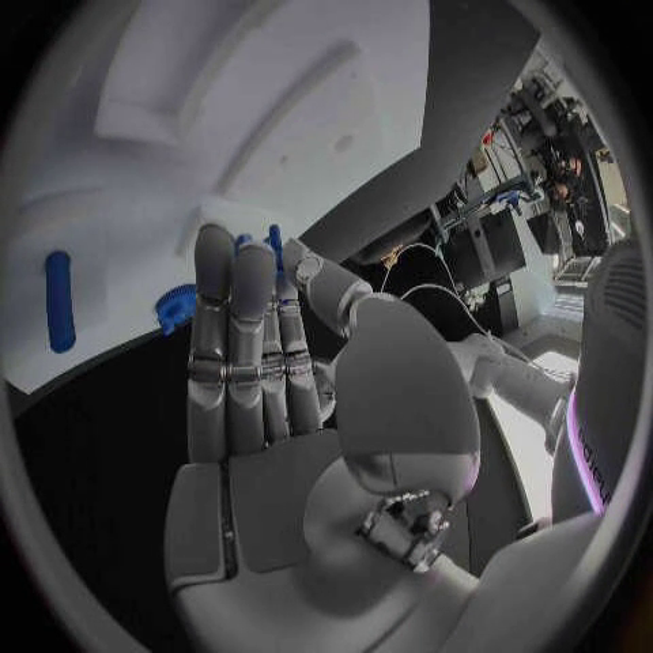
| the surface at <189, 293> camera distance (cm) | 17.8 |
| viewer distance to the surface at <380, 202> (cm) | 29.8 |
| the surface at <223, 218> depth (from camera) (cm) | 12.7 |
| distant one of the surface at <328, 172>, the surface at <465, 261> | surface at <465, 261> |
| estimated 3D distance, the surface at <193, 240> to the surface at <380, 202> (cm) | 30.4 |
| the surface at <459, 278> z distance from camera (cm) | 101.7 |
